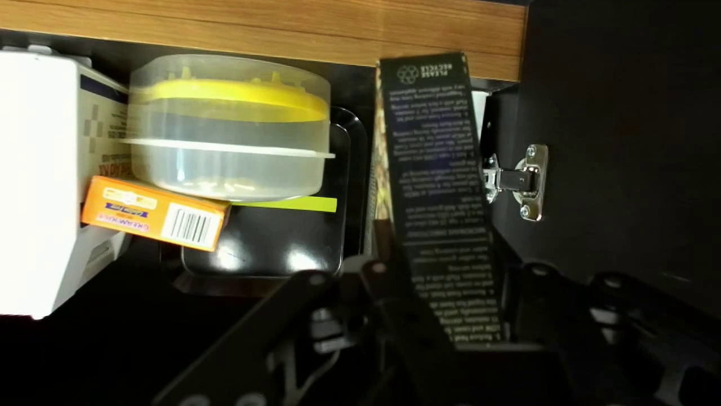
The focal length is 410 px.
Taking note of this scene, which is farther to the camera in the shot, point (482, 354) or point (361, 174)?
point (361, 174)

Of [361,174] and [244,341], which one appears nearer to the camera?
[244,341]

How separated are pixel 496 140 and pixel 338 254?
0.302 m

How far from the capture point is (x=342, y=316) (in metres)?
0.116

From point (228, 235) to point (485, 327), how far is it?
48.4 cm

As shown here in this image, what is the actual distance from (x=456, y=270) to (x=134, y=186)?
0.295m

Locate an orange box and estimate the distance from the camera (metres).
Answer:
(155, 213), 0.339 metres

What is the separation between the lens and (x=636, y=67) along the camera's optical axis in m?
0.211

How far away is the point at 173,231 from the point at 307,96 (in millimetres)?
159

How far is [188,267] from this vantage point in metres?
0.552

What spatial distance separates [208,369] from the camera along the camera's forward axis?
0.084m

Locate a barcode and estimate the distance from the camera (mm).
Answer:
[194, 226], 348 mm

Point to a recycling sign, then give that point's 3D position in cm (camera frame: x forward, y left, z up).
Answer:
[407, 74], at (15.2, -1.7, 4.8)

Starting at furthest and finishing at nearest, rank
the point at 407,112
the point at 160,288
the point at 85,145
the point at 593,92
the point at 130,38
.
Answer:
the point at 160,288 > the point at 85,145 > the point at 130,38 > the point at 593,92 > the point at 407,112

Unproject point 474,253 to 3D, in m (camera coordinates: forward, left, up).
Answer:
(0.136, -0.037, -0.017)

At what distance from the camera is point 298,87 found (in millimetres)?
337

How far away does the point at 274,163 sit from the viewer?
1.082 ft

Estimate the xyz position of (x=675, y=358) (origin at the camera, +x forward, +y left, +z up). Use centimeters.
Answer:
(10.2, -7.7, -3.8)

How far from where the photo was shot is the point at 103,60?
1.126 ft

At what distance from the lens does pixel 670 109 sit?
0.627 feet

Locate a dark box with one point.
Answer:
(442,186)
